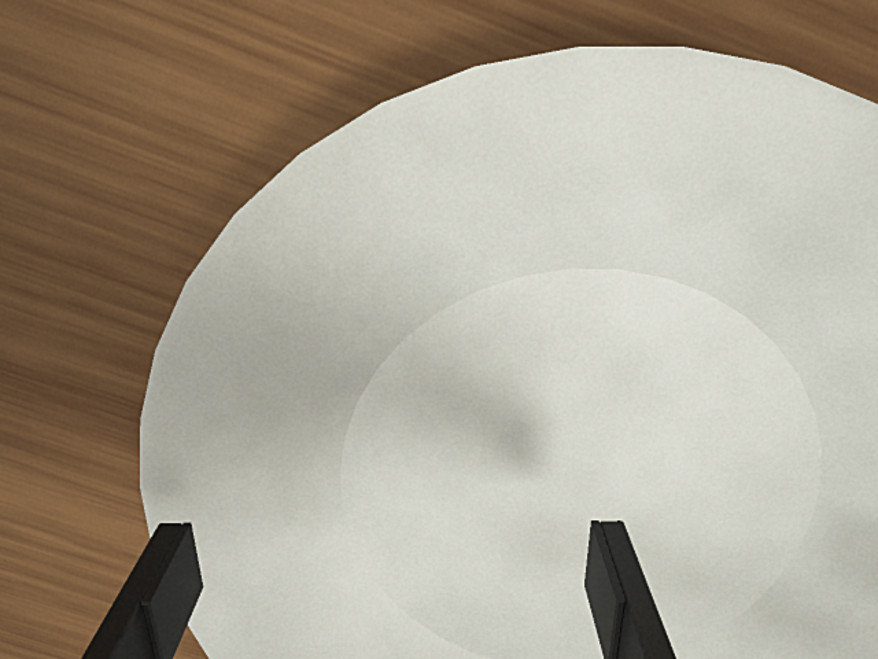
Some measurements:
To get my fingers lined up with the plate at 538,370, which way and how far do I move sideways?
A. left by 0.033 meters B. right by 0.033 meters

B.

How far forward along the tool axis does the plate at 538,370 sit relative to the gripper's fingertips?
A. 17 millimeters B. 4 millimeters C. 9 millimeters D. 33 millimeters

D.

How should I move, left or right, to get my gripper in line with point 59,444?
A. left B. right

A.

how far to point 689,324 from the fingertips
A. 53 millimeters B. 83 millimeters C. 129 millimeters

B.

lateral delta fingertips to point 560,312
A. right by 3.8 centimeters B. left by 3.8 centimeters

A.

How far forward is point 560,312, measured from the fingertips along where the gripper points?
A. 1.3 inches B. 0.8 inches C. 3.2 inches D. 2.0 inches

A.

